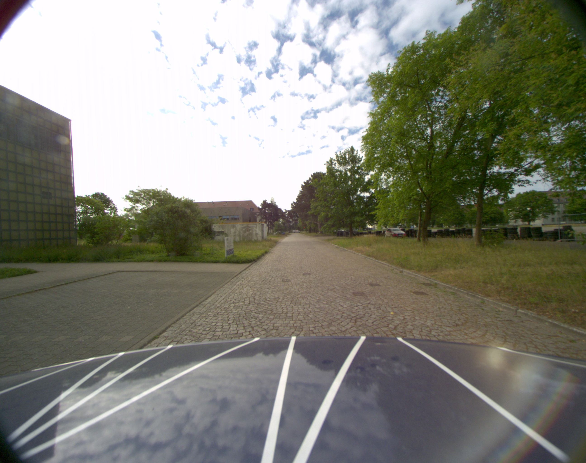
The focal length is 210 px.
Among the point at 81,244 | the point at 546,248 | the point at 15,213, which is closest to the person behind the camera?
the point at 546,248

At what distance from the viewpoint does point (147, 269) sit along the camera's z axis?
903cm

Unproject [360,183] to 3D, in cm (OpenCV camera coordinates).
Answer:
(770, -578, 2376)

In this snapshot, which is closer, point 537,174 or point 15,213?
point 537,174

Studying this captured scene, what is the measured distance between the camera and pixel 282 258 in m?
13.0

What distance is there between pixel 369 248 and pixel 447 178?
21.8 feet

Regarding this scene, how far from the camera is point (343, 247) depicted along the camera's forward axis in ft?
57.1

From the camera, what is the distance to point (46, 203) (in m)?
14.0

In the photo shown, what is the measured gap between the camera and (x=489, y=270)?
652 centimetres

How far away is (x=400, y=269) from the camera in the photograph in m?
7.86

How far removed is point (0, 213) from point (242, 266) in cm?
1474

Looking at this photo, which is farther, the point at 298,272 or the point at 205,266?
the point at 205,266

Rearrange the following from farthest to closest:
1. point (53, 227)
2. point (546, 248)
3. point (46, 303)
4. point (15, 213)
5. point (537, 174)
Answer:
point (53, 227) > point (15, 213) > point (546, 248) > point (46, 303) > point (537, 174)

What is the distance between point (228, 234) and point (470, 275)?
23259mm

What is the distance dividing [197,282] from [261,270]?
9.53 feet

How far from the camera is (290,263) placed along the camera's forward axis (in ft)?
35.1

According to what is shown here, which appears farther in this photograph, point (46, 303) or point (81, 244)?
point (81, 244)

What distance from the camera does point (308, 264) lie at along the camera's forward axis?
34.4ft

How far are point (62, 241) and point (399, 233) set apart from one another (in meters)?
32.8

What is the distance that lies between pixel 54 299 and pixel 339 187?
78.7ft

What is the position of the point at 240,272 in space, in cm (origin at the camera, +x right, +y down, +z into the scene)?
(-226, 164, 872)

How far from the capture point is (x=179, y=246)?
11.4 meters

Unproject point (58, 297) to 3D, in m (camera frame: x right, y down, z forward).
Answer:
(-6.11, 1.65, 5.33)
